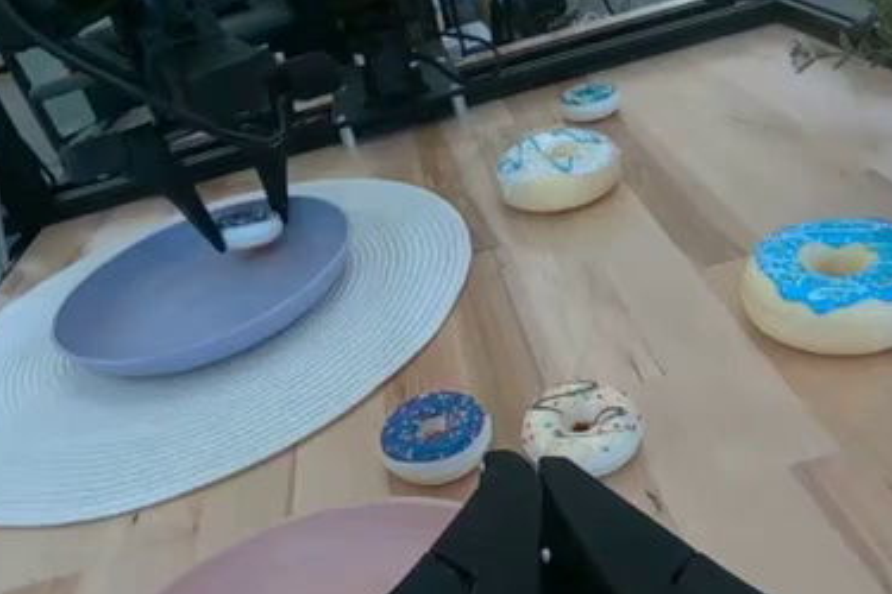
To drag the blue donut seen at (890, 279) away from the blue-iced donut seen at (436, 438), should I pull it rightward in the picture?
yes

When handing tools across in bottom-to-top image order, which of the blue-iced donut seen at (436, 438) or the blue donut seen at (890, 279) passes over last?
the blue donut

A curtain drawn sideways across the camera's view hides the blue-iced donut seen at (436, 438) sooner than the blue donut seen at (890, 279). Was it drawn from the left or right?
left

